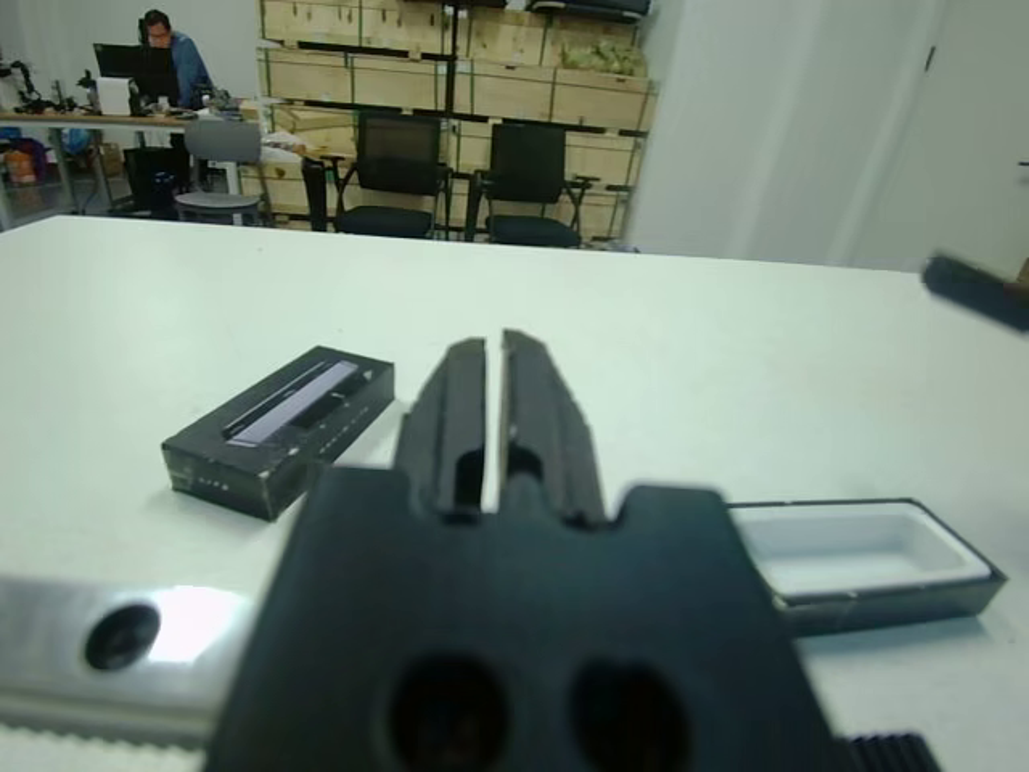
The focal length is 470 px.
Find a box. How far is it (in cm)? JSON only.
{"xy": [251, 454], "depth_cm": 19.9}
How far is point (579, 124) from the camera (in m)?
2.061
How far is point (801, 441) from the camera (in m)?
0.287
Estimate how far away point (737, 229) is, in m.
2.130
